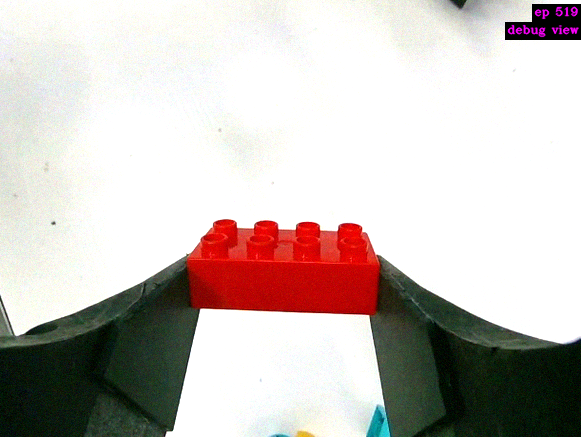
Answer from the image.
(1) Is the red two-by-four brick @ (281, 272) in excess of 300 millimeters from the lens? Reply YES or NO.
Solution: NO.
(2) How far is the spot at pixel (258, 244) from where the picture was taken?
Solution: 130 millimeters.
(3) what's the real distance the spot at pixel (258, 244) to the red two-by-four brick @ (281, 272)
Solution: 13 millimeters.
